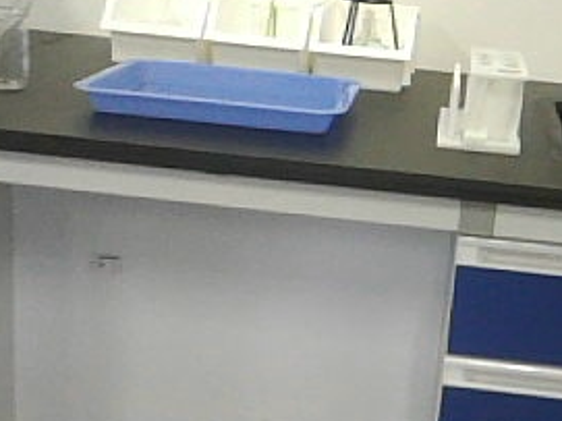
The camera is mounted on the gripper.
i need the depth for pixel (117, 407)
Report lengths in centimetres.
166.4 centimetres

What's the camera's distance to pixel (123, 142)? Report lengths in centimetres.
113.6 centimetres

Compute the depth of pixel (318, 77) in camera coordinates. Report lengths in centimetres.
143.9 centimetres

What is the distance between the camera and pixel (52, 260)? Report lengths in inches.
63.6 inches

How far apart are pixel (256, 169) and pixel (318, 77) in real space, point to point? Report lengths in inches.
14.2 inches

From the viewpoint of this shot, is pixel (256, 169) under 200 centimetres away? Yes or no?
Yes

